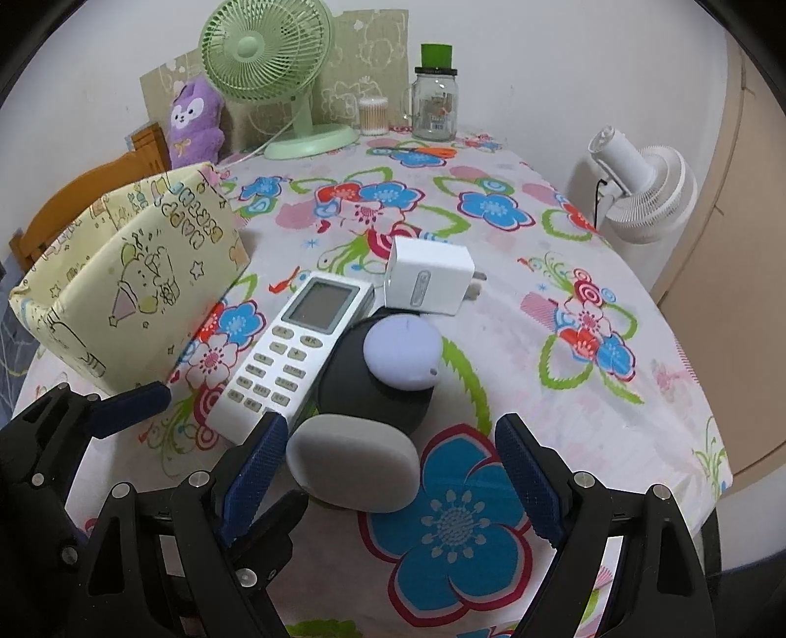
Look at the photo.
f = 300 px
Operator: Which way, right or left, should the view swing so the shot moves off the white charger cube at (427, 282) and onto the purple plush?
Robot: left
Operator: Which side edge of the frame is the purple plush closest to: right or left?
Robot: left
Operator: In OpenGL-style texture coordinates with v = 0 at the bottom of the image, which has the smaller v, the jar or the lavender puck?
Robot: the lavender puck
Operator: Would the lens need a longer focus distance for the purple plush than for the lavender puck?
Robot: yes
